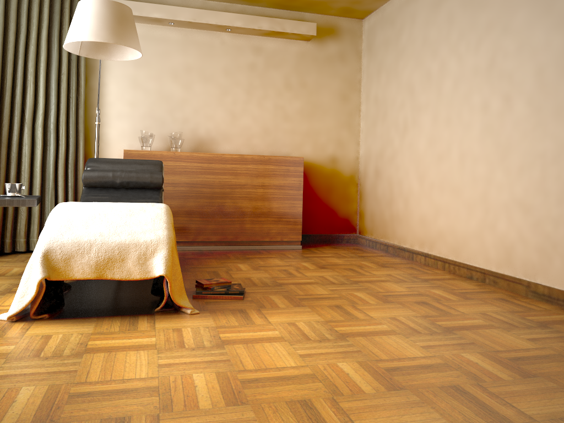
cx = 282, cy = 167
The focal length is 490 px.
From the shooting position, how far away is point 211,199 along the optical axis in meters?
4.49

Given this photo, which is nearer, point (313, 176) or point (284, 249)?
point (284, 249)

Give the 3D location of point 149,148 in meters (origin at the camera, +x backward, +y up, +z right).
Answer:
(-4.49, 0.17, -1.22)

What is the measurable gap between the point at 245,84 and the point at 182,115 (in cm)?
73

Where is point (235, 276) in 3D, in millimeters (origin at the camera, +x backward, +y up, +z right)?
(-3305, -741, -316)

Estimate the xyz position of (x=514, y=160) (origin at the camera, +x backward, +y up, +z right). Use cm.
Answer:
(-310, 5, 148)

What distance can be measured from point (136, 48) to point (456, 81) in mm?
2349

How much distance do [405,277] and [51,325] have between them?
2.31m

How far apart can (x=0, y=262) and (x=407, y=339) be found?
2.99 meters

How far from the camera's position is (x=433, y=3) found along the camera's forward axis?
4.07m

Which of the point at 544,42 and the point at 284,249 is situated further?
the point at 284,249

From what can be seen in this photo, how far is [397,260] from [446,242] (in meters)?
0.57

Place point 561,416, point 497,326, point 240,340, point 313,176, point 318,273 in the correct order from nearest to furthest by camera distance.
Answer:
point 561,416, point 240,340, point 497,326, point 318,273, point 313,176

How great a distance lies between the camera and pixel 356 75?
5377 millimetres

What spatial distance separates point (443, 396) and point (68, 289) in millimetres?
2116

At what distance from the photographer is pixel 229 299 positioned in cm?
267

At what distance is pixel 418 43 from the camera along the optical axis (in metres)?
4.26

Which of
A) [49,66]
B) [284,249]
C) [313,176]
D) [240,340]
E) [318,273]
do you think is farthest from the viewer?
[313,176]

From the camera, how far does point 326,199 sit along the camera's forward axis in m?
5.26

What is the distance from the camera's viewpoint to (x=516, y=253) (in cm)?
305

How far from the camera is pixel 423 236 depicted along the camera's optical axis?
4.08 metres

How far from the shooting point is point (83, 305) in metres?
2.47

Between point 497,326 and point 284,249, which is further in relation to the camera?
point 284,249
